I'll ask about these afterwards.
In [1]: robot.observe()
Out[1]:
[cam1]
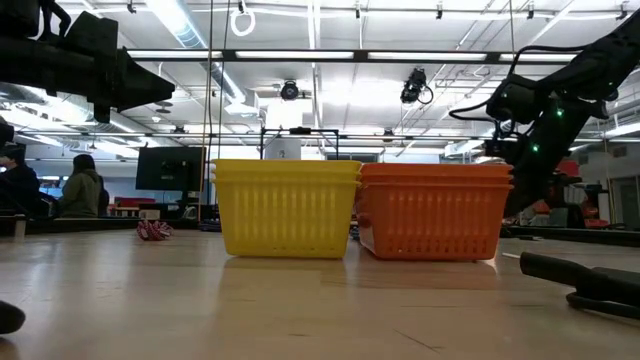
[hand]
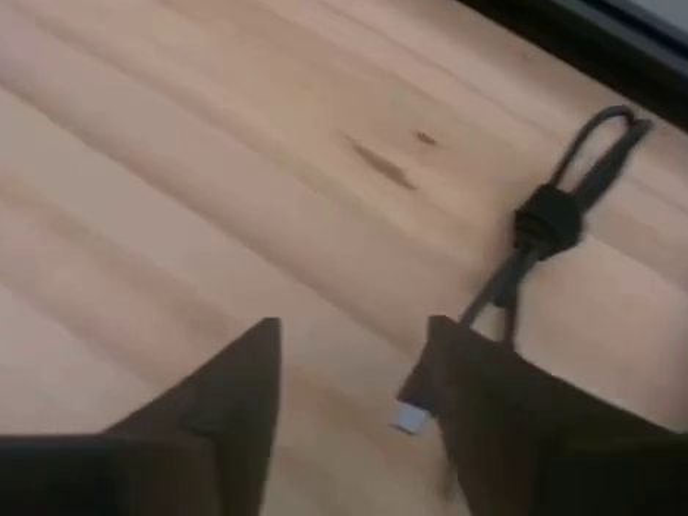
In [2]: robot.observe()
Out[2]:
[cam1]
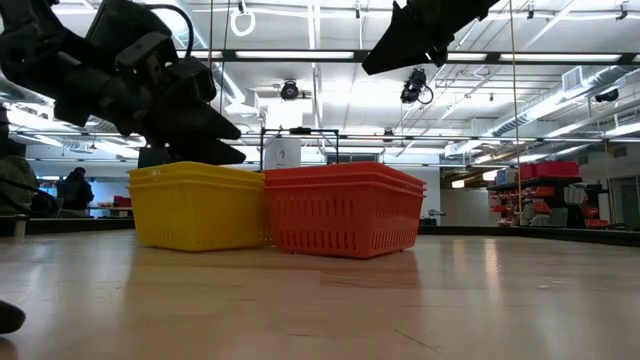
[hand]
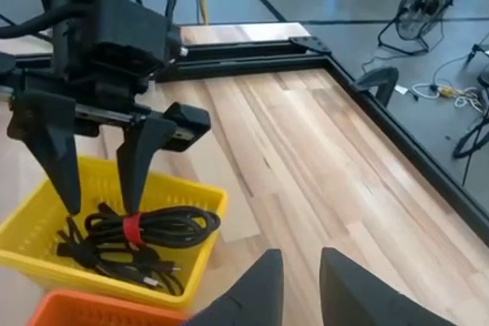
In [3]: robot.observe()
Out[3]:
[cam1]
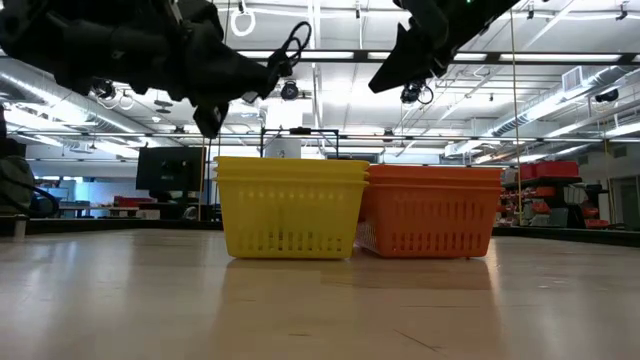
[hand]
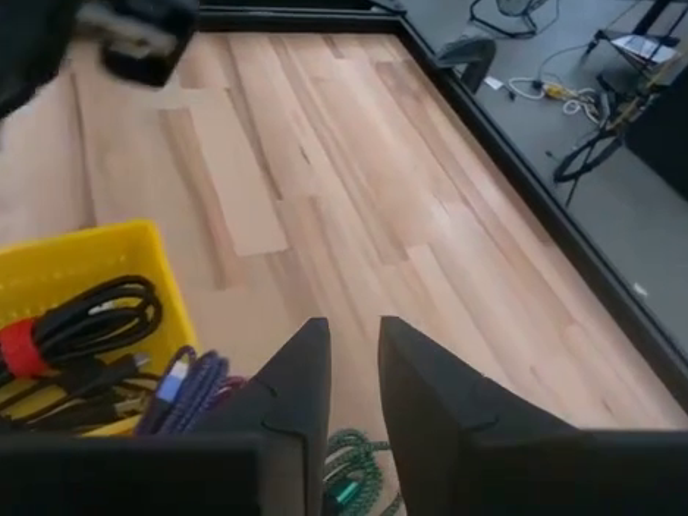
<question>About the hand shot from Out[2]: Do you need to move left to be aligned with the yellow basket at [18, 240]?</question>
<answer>Yes.</answer>
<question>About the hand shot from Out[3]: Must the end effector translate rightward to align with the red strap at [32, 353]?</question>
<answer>No.</answer>
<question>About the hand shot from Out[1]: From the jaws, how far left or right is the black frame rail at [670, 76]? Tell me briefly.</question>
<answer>4.9 inches to the right, approximately.</answer>
